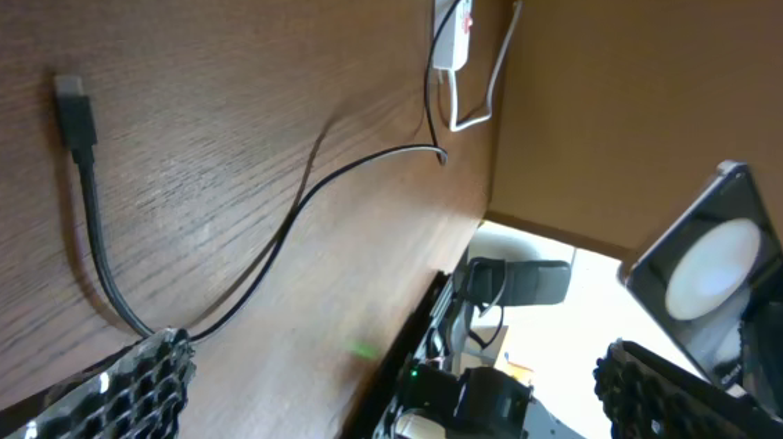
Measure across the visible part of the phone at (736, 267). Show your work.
Actual size: about 6.9 cm
Edges: (671, 335), (773, 230)
Apparent size = sqrt((773 - 671)^2 + (335 - 230)^2) = 146 px
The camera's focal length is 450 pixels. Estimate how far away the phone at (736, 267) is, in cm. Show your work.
Depth = focal length * actual size / apparent size = 450 * 6.9 / 146 = 21.3 cm
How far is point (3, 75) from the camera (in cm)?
14.7
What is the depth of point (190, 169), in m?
0.225
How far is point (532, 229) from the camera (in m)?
0.959
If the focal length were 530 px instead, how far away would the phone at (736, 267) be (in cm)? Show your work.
Depth = focal length * actual size / apparent size = 530 * 6.9 / 146 = 25.0 cm
